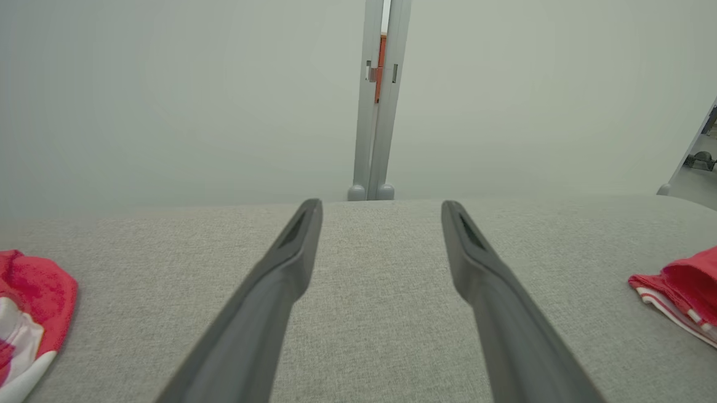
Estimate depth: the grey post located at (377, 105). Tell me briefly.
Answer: About 61 centimeters from the camera.
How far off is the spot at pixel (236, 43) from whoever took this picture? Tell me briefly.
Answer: About 50 centimeters from the camera.
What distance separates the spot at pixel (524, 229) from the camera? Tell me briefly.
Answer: Looks like 33 centimeters.
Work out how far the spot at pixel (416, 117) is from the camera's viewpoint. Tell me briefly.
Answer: Somewhere near 63 centimeters.
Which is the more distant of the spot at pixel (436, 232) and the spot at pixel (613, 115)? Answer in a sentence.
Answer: The spot at pixel (613, 115) is farther.
